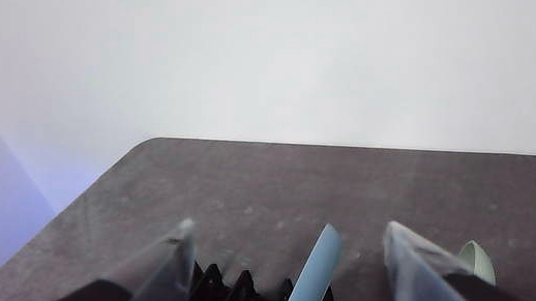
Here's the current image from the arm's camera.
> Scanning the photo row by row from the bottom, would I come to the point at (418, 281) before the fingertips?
Yes.
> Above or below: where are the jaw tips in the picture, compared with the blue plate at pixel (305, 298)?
In the picture, the jaw tips are above the blue plate at pixel (305, 298).
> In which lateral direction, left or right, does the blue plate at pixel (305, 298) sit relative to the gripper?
Looks like right.
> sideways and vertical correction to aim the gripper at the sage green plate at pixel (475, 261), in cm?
Jog 15.8cm to the right and 16.5cm down.
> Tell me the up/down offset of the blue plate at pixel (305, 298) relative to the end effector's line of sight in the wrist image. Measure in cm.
Shift 20.9cm down to line up.
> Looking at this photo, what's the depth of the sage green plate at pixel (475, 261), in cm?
That's 40.2cm.
